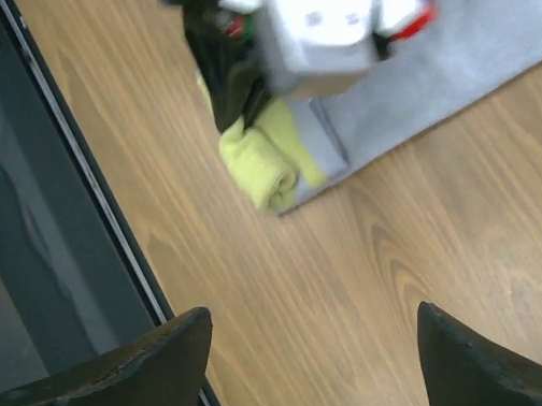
The distance from the fingertips to the grey towel at x=484, y=41 is 256 mm.
